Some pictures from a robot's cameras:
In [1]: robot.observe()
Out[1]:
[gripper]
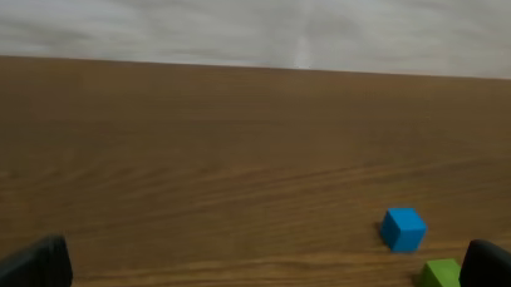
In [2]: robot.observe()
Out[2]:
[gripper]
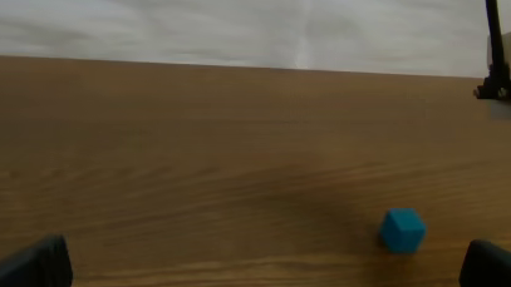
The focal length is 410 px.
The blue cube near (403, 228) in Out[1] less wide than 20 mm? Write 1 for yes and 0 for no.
0
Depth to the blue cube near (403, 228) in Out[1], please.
346 mm.
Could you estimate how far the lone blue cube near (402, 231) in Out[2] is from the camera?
345 mm.
